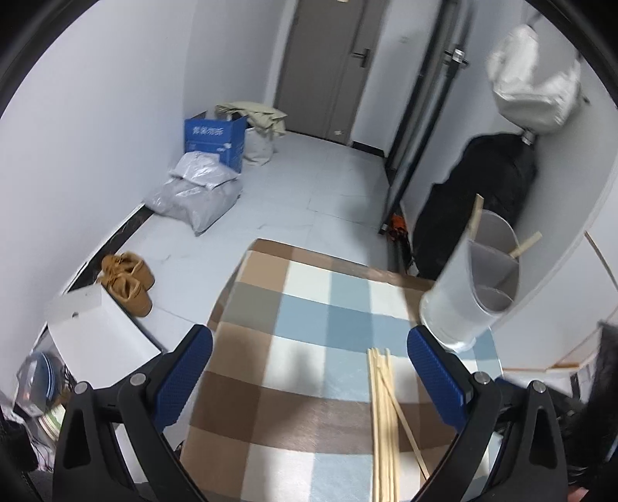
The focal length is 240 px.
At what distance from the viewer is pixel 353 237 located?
44.41 inches

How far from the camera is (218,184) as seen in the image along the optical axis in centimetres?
97.9

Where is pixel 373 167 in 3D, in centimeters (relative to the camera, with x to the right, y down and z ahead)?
(57.3, -85.0, 191.6)

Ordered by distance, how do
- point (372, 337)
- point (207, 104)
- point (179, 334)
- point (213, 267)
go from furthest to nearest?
point (207, 104) → point (213, 267) → point (179, 334) → point (372, 337)

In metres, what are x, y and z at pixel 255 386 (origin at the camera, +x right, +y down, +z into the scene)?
(-0.053, 0.124, 0.216)

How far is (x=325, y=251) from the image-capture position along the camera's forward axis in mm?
1016

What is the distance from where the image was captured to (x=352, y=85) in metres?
1.765

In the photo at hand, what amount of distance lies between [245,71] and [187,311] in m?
1.699

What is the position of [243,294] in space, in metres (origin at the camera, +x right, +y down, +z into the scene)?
(-0.082, 0.039, 0.290)

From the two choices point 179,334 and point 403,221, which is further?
point 403,221

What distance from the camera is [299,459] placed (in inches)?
6.66

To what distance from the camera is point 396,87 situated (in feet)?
5.521

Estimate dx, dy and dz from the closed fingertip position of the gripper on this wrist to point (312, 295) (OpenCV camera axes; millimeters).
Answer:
(5, 7, 185)

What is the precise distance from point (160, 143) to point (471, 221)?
115.6 centimetres

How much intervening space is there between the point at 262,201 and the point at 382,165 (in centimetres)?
138.4

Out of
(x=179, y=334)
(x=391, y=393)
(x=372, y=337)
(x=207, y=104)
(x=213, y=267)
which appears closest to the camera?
(x=391, y=393)

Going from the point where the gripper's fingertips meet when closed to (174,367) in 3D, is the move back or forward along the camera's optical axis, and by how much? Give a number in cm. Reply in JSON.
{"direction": "back", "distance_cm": 6.0}

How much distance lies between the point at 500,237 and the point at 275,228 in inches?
35.99

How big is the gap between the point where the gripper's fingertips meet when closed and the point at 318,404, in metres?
0.140

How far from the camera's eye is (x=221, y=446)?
0.162 meters

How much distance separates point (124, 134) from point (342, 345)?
3.248 feet

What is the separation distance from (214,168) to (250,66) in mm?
1119

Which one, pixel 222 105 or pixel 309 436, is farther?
pixel 222 105

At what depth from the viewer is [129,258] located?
649 millimetres

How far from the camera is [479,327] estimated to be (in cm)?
24.4

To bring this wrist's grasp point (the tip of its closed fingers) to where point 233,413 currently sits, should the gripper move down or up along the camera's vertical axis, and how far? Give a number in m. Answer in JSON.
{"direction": "down", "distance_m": 0.110}

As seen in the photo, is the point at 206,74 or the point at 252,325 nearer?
the point at 252,325
